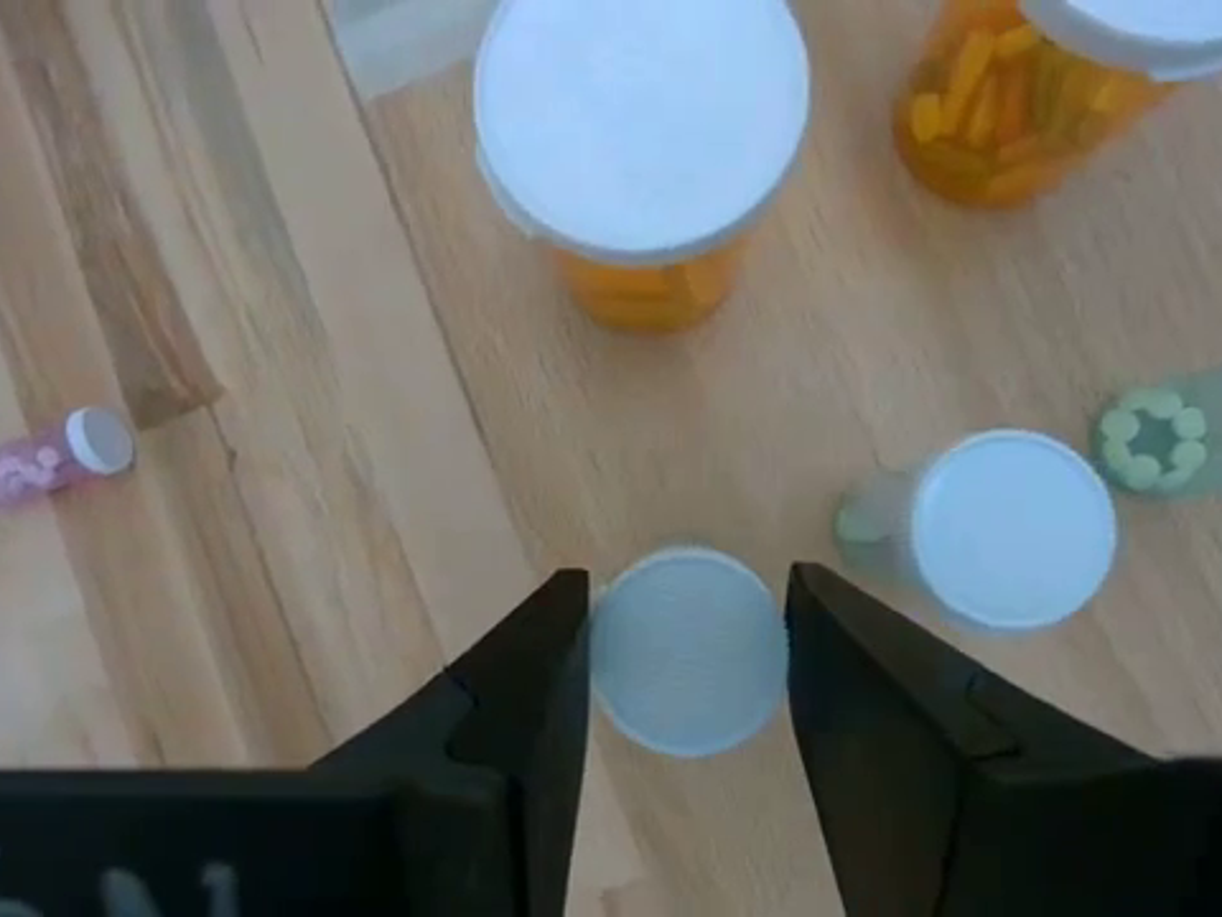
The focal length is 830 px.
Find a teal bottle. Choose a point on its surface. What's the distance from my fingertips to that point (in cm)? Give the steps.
Where the fingertips would meet: pixel (686, 602), depth ≈ 10.9 cm
Teal bottle: pixel (683, 648), depth ≈ 10.7 cm
Ahead = object depth - fingertip depth = 10.7 - 10.9 = -0.2 cm
Right of the fingertips ≈ -0.1 cm
Down from the fingertips ≈ 0.6 cm
Distance = √(ahead² + right² + down²) = √((-0.2)² + (-0.1)² + 0.6²) = 0.6 cm
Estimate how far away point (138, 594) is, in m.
0.328
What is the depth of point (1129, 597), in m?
0.161
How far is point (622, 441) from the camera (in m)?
0.170
